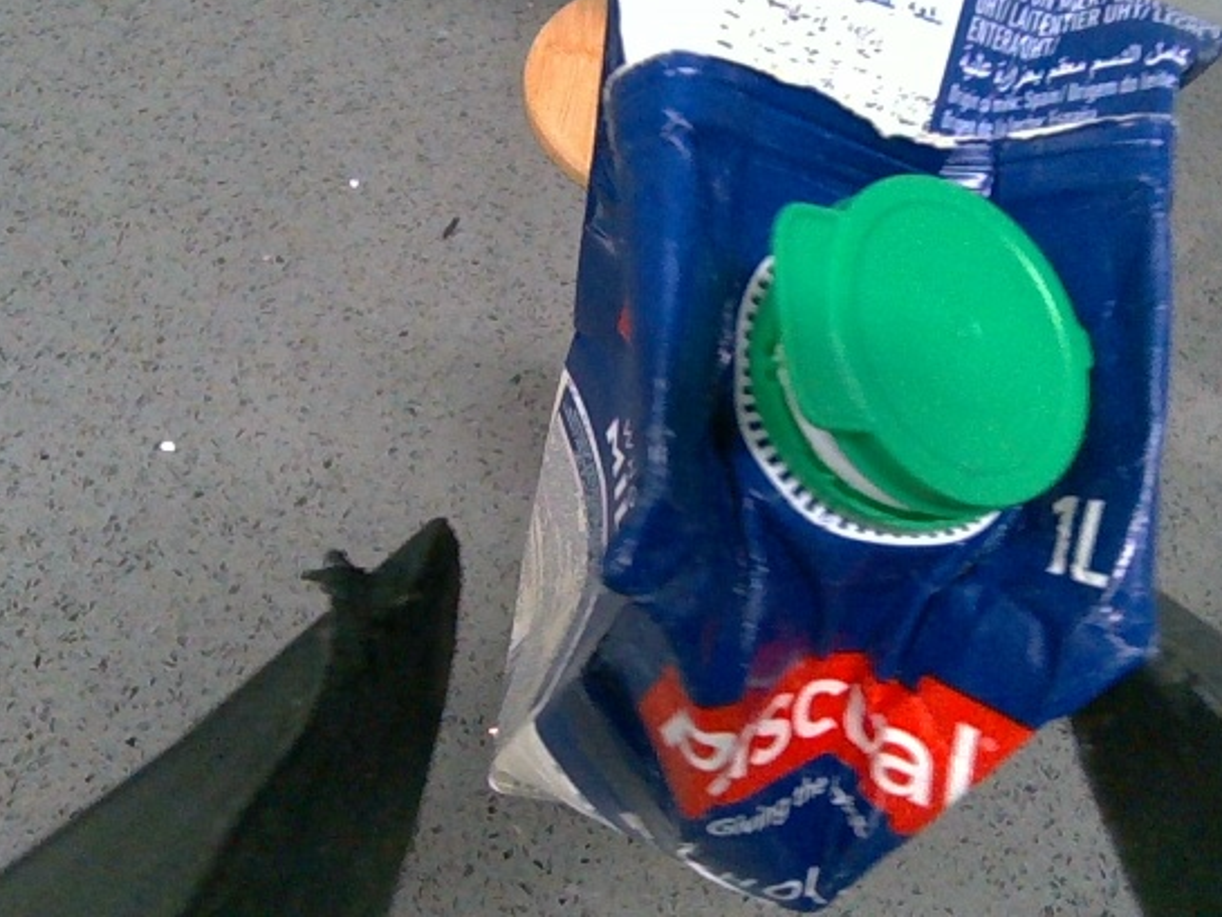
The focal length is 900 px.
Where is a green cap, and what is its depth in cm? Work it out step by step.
Pixel: (920, 362)
Edge pixels: (872, 185), (961, 521)
Apparent size = sqrt((961 - 872)^2 + (521 - 185)^2) = 348 px
Physical size: about 2.9 cm
Distance from the camera = focal length * physical size / apparent size = 900 * 2.9 / 348 = 7.5 cm
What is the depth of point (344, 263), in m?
0.307
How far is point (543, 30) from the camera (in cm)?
37.2
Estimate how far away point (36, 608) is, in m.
0.234
